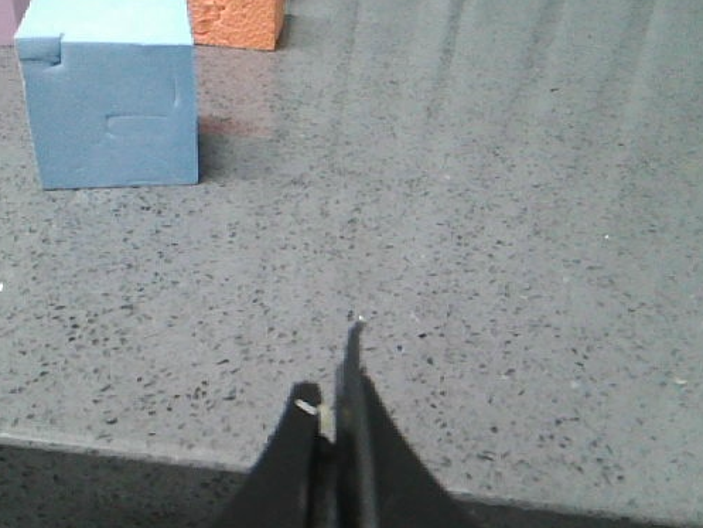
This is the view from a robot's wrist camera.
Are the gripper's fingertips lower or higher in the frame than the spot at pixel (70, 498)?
Higher
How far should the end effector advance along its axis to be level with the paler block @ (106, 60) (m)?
Roughly 0.161m
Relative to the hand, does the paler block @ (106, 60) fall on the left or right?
Left
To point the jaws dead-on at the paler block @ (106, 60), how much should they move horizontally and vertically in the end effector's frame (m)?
Left 0.081m, then up 0.044m
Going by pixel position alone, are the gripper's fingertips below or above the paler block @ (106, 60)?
Below
